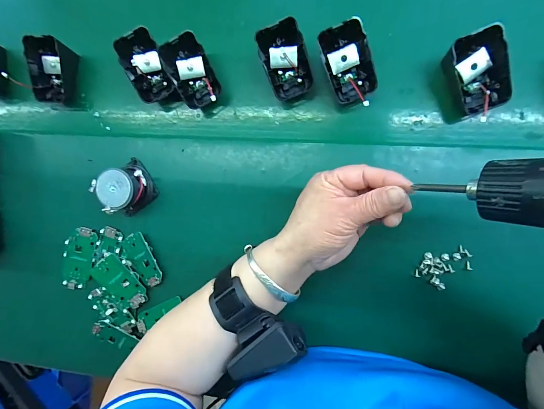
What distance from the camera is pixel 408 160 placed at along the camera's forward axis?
29.5cm

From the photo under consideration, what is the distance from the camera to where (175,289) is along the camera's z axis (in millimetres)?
340

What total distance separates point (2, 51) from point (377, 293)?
1.775 ft

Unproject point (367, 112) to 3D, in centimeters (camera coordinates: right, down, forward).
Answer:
(10.2, -9.8, 30.9)

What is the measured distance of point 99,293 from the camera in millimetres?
333

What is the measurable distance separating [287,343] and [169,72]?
285 millimetres

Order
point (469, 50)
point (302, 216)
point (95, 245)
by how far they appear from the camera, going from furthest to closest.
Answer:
point (95, 245), point (469, 50), point (302, 216)

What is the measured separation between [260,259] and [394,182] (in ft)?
0.402

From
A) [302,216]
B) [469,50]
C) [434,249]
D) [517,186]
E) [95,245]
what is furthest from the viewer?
[95,245]

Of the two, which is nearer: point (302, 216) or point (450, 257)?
point (302, 216)

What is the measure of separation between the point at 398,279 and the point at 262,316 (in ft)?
0.525

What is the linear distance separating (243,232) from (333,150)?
132mm

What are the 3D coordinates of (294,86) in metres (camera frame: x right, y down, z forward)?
(0.023, -0.125, 0.306)

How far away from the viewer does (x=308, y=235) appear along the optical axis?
0.228 metres

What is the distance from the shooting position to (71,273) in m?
0.350

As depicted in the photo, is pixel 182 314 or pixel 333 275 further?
pixel 333 275

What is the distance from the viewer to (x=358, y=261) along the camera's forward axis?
32.6 centimetres

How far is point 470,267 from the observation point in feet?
0.937

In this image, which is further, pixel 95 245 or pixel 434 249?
pixel 95 245

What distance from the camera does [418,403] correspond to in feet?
0.745

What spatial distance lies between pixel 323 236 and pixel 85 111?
0.331 m

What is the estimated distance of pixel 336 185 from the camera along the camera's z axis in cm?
23.2

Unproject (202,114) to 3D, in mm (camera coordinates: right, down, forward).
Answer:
(-80, -104, 336)
